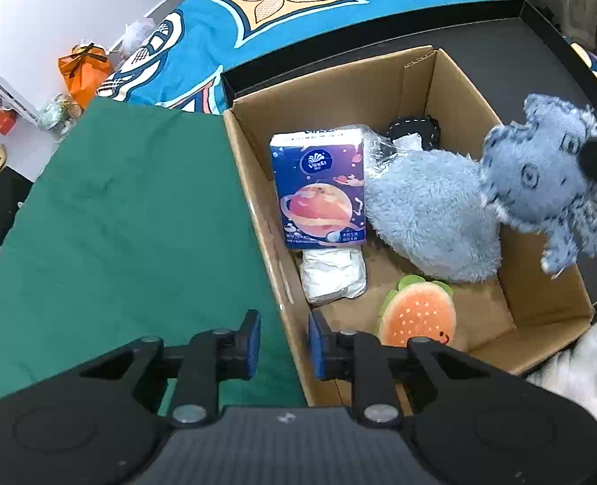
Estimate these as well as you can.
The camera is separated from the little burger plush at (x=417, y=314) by 0.178 meters.
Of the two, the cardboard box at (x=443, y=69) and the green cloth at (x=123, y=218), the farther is the green cloth.
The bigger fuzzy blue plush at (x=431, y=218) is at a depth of 0.162 meters.
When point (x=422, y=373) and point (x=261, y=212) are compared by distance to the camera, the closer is point (x=422, y=373).
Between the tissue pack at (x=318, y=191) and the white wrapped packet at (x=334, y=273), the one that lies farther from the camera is the white wrapped packet.
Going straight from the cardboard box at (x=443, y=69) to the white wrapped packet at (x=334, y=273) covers 0.155 meters.
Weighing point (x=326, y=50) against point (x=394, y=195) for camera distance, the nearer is point (x=394, y=195).
